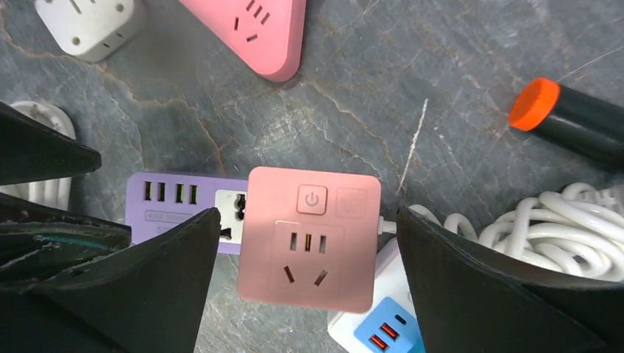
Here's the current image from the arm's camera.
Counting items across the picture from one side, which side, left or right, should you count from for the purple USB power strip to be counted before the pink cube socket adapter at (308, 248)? Left
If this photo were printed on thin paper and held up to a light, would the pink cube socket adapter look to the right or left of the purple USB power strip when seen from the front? Right
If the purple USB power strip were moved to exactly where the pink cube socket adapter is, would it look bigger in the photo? Yes
